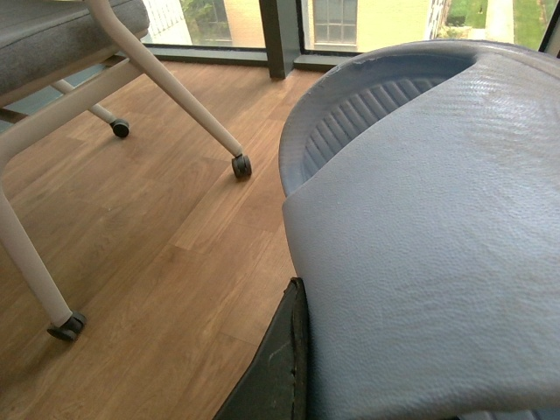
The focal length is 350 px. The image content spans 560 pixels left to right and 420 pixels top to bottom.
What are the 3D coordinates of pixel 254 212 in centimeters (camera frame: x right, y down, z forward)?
(-6.0, -0.6, 82.3)

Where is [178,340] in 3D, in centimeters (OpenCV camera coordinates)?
(-18.2, 22.8, 62.8)

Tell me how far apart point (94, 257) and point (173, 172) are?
307 millimetres

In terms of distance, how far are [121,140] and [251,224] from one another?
620 millimetres

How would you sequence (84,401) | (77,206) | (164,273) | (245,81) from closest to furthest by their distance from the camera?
(84,401), (164,273), (77,206), (245,81)

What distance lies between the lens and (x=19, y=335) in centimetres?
68.7

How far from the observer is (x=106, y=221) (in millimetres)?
873

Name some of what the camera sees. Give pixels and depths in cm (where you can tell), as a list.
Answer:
- chair [52, 45]: 56.0 cm
- window [350, 17]
- caster [242, 165]: 86.3 cm

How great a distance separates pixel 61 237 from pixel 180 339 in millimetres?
458

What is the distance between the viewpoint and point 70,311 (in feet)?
2.133

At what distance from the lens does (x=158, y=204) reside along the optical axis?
0.891 m

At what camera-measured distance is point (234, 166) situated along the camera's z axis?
34.15 inches

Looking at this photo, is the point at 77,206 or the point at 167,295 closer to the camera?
the point at 167,295

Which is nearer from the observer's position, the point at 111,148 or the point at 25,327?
the point at 25,327

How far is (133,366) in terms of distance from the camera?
1.992 ft

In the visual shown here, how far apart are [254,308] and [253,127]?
0.608 m

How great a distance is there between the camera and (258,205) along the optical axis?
32.95 inches

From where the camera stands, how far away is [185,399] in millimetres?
558
